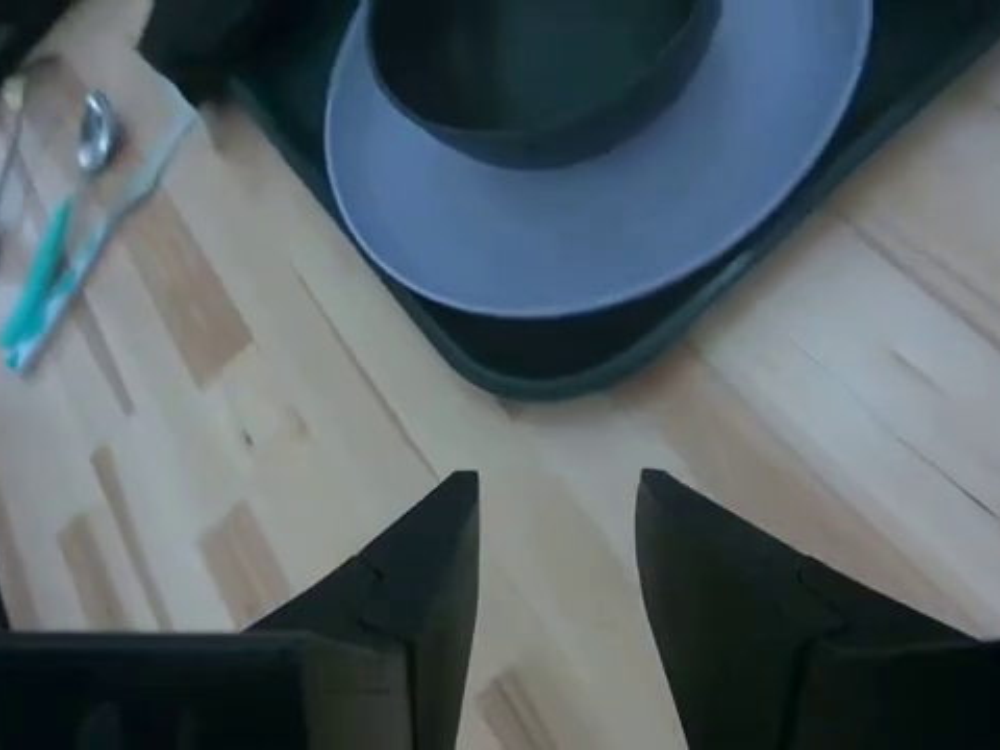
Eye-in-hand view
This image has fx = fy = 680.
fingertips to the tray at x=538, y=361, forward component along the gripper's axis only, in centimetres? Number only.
18.3

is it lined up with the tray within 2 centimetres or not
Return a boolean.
false

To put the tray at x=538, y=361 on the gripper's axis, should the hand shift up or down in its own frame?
down

